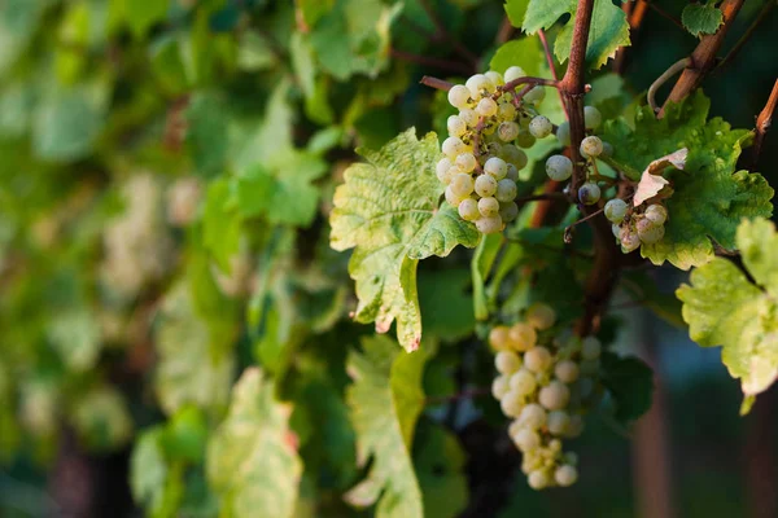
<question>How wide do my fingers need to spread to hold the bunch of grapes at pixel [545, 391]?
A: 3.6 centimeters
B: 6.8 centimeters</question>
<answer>B</answer>
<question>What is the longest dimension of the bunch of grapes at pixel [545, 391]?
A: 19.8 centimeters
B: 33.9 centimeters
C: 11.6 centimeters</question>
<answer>C</answer>
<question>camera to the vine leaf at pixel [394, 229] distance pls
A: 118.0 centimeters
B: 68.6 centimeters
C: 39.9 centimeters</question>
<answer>B</answer>
